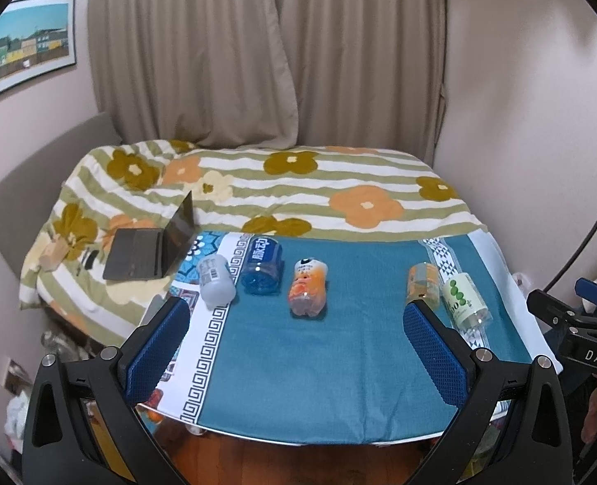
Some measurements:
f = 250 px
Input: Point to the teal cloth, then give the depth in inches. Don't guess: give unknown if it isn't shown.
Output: [300, 358], 13.6 in
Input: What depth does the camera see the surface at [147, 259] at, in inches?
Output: That's 29.1 in.
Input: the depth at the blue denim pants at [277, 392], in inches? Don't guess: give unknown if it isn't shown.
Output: unknown
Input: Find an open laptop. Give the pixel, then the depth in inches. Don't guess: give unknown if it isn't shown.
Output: [152, 247], 31.3 in
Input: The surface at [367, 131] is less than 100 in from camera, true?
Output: Yep
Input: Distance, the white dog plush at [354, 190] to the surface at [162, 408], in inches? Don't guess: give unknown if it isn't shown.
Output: unknown
